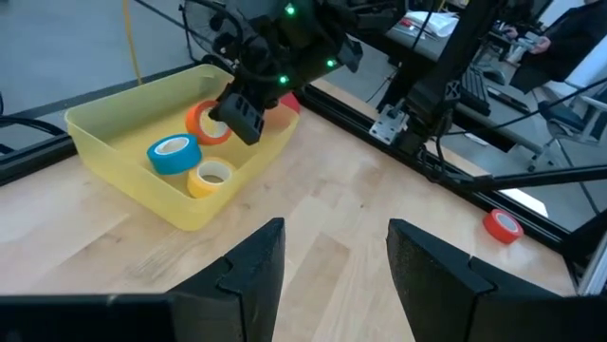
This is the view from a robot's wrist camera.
dist the yellow roll at column 211, row 176 to the blue roll at column 174, row 155? Answer in m.
Estimated: 0.053 m.

What's the depth of the surface at column 94, row 150 in this frame? Answer in m.
Looks like 0.328 m.

How far does the surface at column 34, row 80 sit from the surface at column 64, row 246? Answer in m.
Close to 1.963 m.

Camera-wise, the yellow roll at column 211, row 176 or the surface at column 350, row 127, which is closer?
The yellow roll at column 211, row 176 sits closer.

